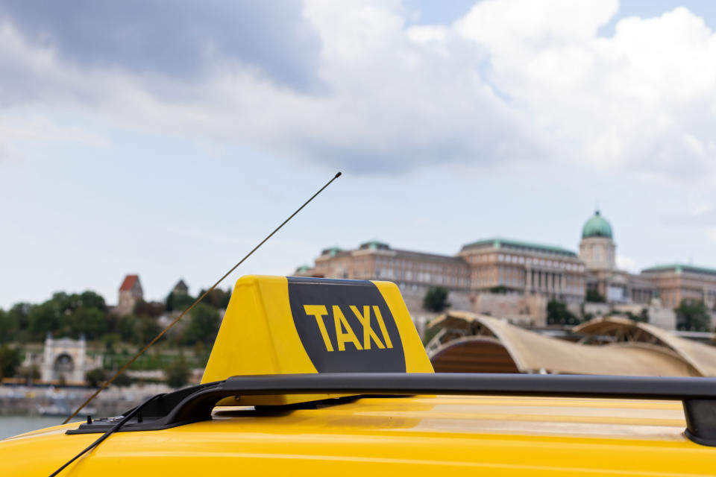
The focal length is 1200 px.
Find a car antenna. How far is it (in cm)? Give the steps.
Pixel: (195, 304)
Endpoints: (63, 422), (340, 174)
Span in pixels = sqrt((340 - 63)**2 + (422 - 174)**2) = 372 px
True span ~ 57.6 cm
Depth = focal length * true span / span in pixels = 1200 * 57.6 / 372 = 185.8 cm
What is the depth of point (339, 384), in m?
1.85
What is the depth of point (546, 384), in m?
1.85
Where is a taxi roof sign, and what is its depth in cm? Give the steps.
Pixel: (313, 331)
Endpoints: (217, 335), (414, 326)
Span in pixels = sqrt((414 - 217)**2 + (335 - 326)**2) = 197 px
True span ~ 30.7 cm
Depth = focal length * true span / span in pixels = 1200 * 30.7 / 197 = 187.0 cm
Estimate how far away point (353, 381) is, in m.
1.85
